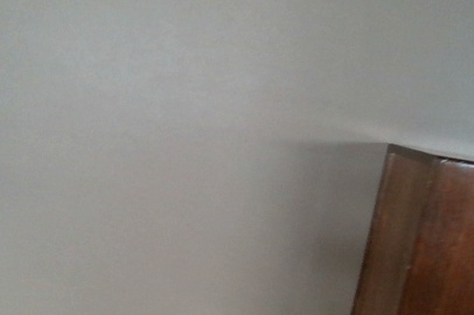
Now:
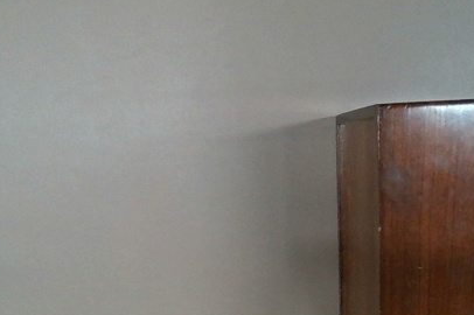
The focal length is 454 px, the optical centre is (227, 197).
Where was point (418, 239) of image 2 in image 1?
[441, 284]
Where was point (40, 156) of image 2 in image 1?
[105, 120]
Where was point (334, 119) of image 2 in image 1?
[386, 146]
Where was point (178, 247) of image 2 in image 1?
[213, 231]
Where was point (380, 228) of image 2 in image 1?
[409, 266]
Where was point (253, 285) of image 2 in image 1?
[275, 280]
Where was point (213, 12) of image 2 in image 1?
[295, 19]
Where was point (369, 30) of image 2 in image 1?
[441, 69]
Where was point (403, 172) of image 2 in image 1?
[443, 221]
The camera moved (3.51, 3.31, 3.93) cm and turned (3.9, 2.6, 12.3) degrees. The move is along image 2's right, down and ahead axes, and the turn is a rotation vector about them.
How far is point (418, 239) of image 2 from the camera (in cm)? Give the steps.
In image 1: (441, 284)
Lens distortion: small
Corrected for the turn = (441, 284) rotated by (-3.9, -2.6, -12.3) degrees = (435, 269)
Shift in y = 269 - 239 = 30 px
Pixels from centre = 269 - 197 = 72 px
Depth = (focal length * move down - pixels from centre * move ahead) / shift = (454 * 3.31 - 72 * 3.93) / 30 = (1502.74 - 282.96) / 30 = 1219.78 / 30 = 40.7 cm
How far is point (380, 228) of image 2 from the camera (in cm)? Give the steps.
In image 1: (409, 266)
Lens distortion: small
Corrected for the turn = (409, 266) rotated by (-3.9, -2.6, -12.3) degrees = (401, 258)
Shift in y = 258 - 228 = 30 px
Pixels from centre = 258 - 197 = 61 px
Depth = (focal length * move down - pixels from centre * move ahead) / shift = (454 * 3.31 - 61 * 3.93) / 30 = (1502.74 - 239.73) / 30 = 1263.01 / 30 = 42.1 cm
